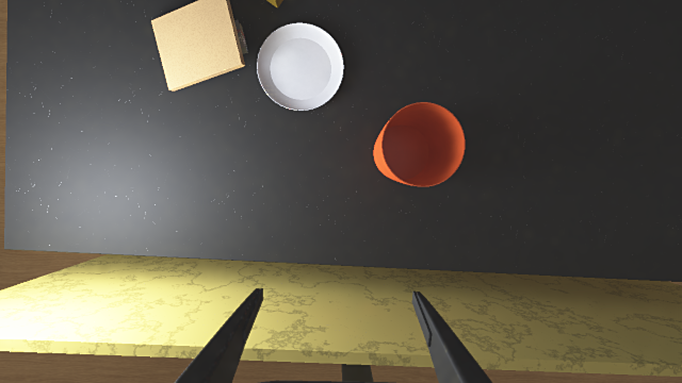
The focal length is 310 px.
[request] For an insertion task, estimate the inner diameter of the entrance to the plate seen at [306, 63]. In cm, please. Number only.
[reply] 18
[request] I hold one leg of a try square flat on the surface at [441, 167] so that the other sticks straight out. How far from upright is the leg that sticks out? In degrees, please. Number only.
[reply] 87
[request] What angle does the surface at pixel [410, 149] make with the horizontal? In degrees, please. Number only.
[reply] 0
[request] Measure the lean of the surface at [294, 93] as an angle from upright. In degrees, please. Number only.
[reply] 89
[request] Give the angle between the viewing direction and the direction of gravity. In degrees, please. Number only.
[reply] 3
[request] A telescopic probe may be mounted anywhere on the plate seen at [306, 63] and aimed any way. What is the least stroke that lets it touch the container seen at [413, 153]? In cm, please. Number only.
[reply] 13
